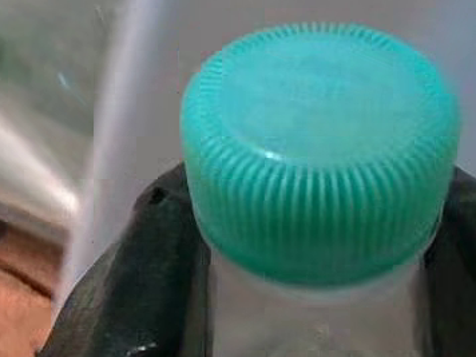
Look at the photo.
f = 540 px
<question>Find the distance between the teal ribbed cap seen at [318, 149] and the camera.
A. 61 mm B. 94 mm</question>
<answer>A. 61 mm</answer>
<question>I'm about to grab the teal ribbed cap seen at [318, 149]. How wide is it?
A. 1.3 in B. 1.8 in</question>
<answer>A. 1.3 in</answer>
